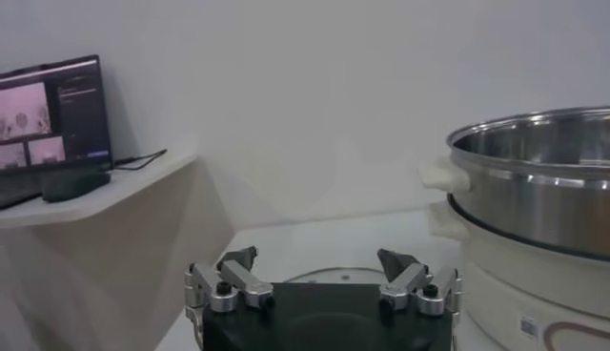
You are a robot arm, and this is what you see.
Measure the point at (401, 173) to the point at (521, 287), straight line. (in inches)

17 inches

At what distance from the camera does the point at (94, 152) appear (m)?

That's 0.74 metres.

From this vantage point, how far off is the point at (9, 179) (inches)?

Roughly 29 inches from the viewpoint.

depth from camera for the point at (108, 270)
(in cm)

I'd estimate 90 centimetres.

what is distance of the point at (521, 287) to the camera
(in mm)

Maybe 288 millimetres.

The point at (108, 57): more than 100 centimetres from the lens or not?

No

